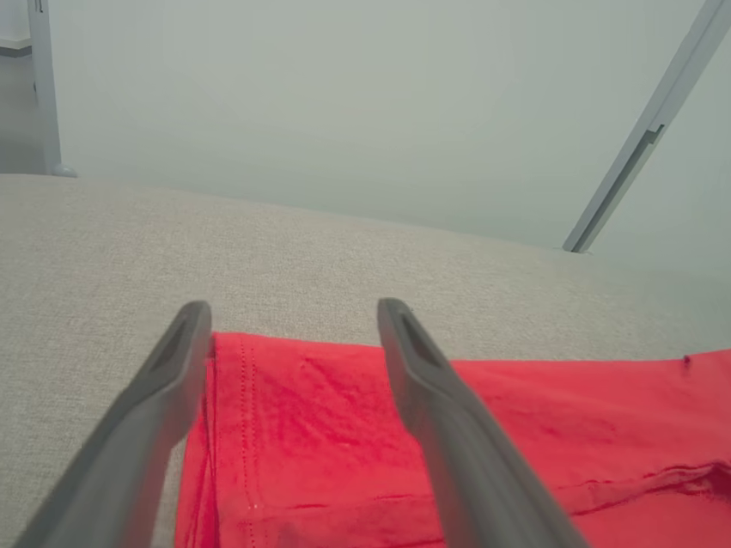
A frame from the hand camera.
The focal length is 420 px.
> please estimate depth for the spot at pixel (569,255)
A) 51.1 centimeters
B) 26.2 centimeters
A)
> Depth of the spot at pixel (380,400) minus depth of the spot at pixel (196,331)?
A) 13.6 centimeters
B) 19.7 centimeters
A)
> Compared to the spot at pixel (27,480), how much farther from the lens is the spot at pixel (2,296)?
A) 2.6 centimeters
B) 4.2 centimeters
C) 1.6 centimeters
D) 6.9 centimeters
D)
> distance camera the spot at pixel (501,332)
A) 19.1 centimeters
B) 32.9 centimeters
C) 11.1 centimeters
B)
